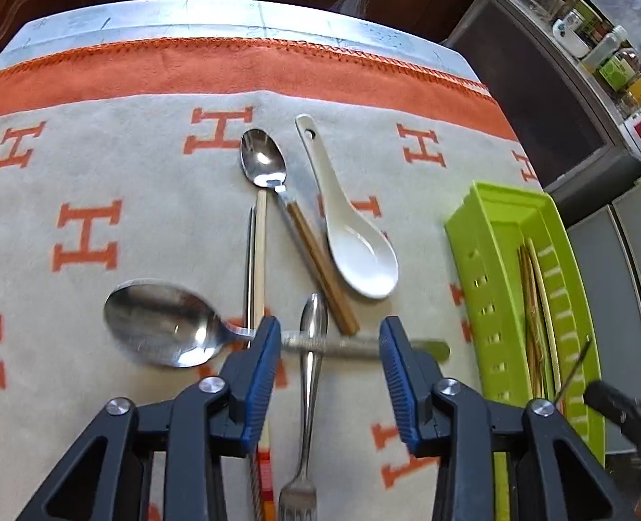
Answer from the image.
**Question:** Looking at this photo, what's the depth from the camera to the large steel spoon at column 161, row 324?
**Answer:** Estimated at 0.137 meters.

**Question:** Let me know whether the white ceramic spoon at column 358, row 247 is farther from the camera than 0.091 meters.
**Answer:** Yep

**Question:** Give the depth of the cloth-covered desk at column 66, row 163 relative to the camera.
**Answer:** I'd say 0.161 meters.

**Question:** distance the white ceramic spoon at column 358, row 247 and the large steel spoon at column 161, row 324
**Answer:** Straight line: 0.124 meters.

